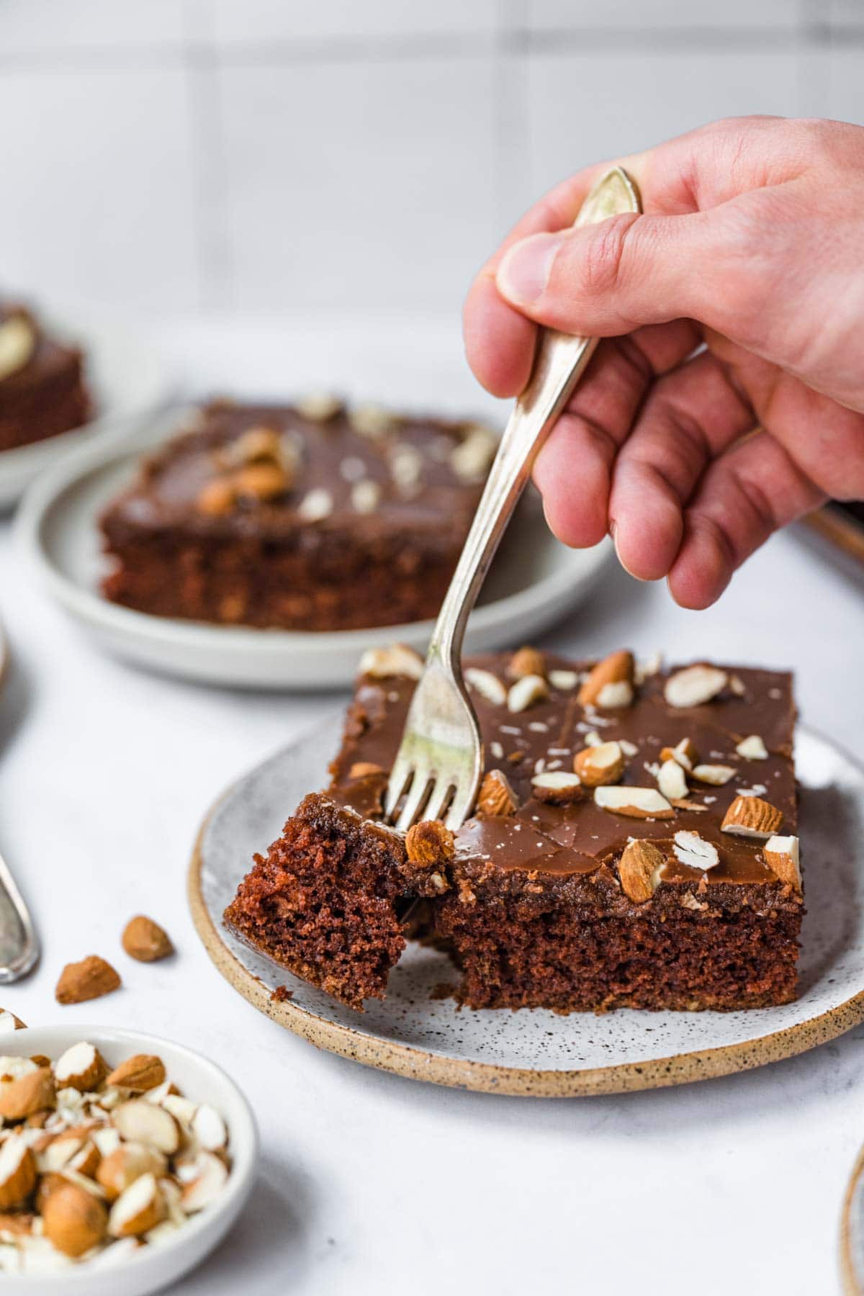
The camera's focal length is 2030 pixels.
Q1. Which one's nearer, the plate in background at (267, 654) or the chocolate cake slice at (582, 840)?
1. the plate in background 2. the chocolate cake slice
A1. 2

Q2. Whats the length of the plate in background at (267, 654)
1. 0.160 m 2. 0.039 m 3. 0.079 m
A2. 1

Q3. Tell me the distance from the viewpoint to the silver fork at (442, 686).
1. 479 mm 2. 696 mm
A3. 1

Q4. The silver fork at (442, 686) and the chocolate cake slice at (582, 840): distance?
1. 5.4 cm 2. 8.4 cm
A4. 1

